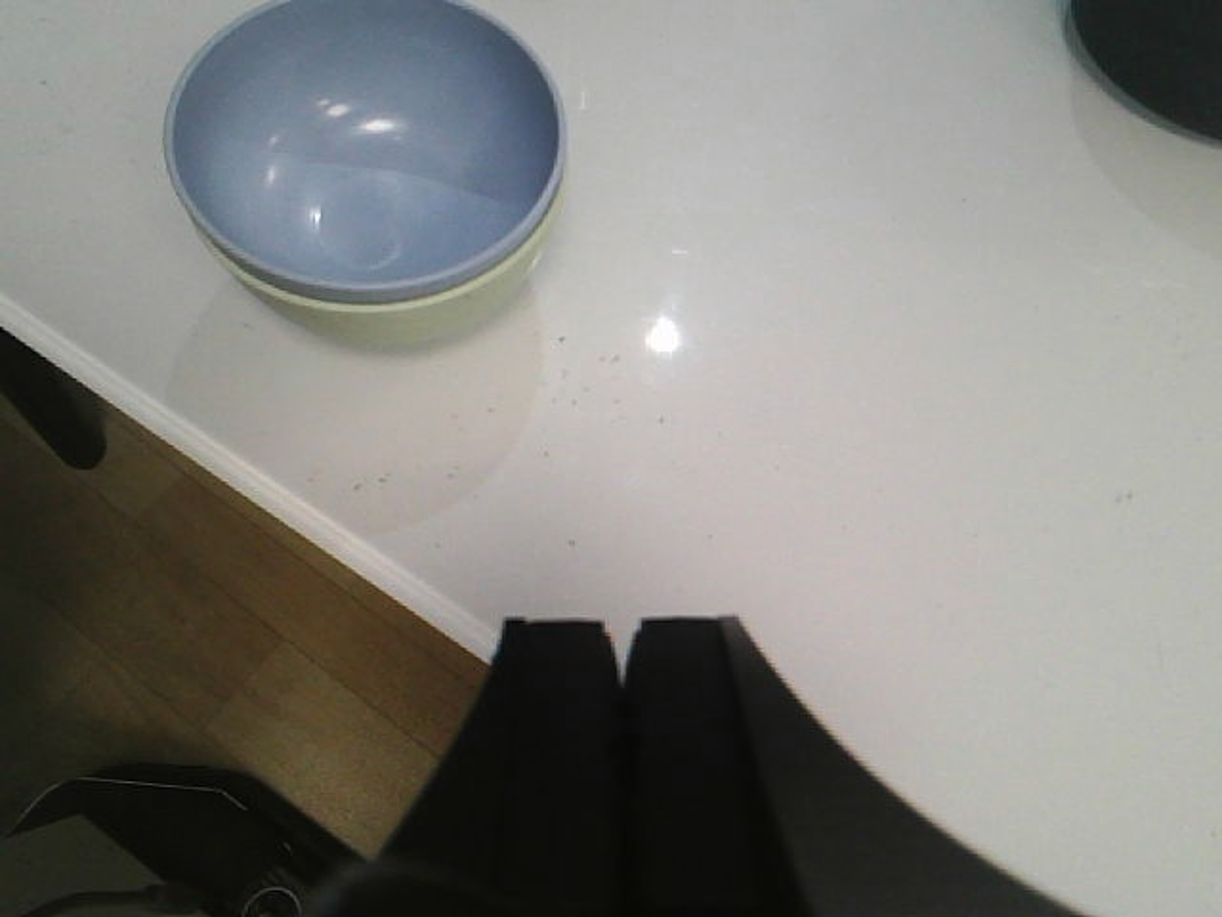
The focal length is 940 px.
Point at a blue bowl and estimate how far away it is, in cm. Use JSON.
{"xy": [367, 148], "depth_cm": 38.2}
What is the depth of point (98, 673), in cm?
105.9
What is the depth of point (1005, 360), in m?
0.38
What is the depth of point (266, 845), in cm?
90.8
